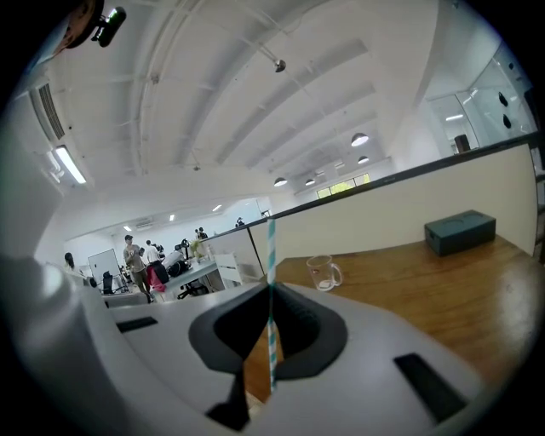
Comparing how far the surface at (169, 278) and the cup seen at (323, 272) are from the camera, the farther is the surface at (169, 278).
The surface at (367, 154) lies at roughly 4.52 meters from the camera.
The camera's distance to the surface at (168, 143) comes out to 2.42 meters.
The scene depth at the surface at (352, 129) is 3.84 meters.
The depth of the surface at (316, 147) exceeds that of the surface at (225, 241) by 3.33 meters.
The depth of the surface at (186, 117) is 2.04 meters.
